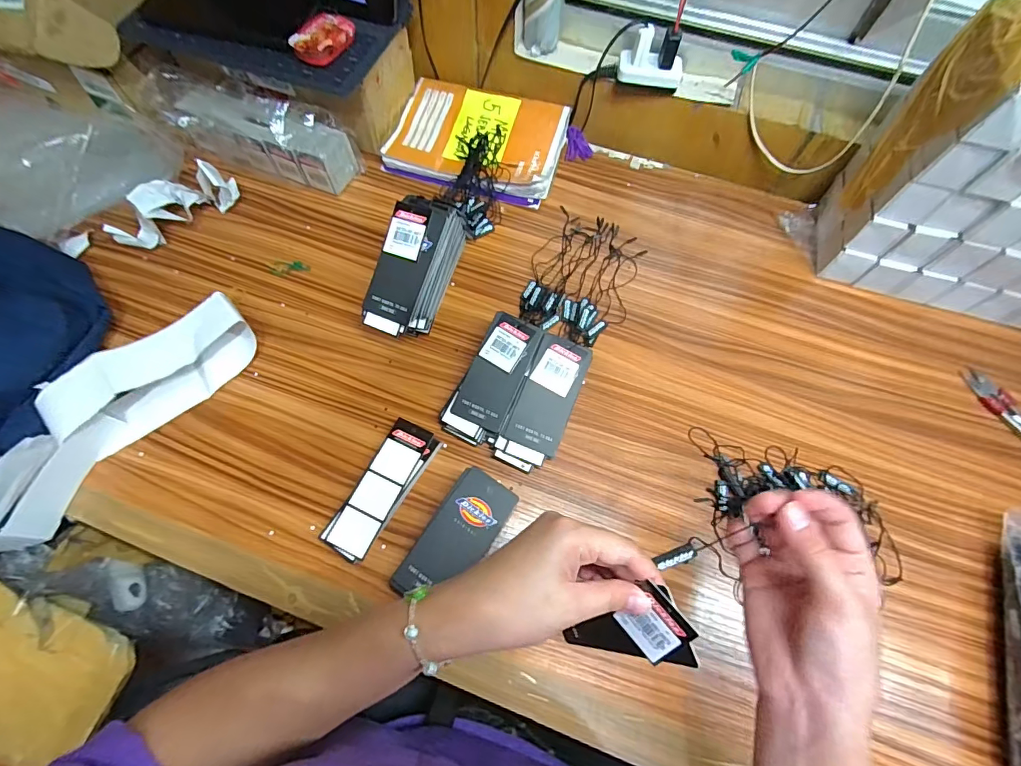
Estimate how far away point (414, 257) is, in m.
0.419
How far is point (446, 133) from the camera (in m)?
0.544
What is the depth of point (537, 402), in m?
0.416
